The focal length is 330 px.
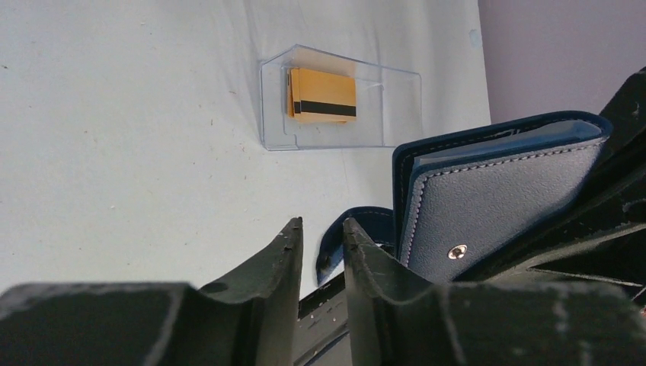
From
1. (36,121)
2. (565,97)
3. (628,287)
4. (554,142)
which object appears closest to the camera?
(554,142)

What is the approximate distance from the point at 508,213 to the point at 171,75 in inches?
10.98

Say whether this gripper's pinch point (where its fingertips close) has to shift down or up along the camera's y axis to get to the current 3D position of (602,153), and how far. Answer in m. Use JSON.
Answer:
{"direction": "up", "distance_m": 0.032}

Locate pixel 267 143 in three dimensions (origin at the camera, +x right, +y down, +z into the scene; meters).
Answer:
(-0.062, -0.042, 0.347)

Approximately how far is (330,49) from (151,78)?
0.211m

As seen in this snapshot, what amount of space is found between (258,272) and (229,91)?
0.887ft

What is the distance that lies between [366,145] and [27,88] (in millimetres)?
344

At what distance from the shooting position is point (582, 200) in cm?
13.8

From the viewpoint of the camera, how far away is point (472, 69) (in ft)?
2.056

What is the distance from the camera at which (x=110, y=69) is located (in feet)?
0.836

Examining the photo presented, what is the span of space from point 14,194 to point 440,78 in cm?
55.9

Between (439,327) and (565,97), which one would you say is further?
(565,97)

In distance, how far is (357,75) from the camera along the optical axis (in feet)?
1.408

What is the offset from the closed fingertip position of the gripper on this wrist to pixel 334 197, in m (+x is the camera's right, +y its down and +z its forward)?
(0.012, -0.002, 0.263)

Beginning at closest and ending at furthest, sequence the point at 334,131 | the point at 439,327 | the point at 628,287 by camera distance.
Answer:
the point at 439,327 < the point at 628,287 < the point at 334,131

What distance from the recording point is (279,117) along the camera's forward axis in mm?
355

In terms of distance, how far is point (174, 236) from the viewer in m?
0.291

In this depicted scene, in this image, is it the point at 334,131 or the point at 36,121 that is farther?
the point at 334,131

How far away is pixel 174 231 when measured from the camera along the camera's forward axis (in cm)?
29.1

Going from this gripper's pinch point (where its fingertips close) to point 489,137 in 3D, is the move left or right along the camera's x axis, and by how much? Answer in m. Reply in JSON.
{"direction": "right", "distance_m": 0.056}

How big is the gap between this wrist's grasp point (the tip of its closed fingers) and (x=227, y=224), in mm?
199

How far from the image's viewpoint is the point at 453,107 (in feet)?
1.922

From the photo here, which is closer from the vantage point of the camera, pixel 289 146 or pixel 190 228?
pixel 190 228

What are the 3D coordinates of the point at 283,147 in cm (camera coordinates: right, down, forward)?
(-4.6, -3.9, 36.1)

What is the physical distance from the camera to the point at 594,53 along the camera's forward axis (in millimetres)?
566

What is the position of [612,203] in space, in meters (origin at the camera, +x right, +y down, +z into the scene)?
(0.115, 0.008, 0.130)
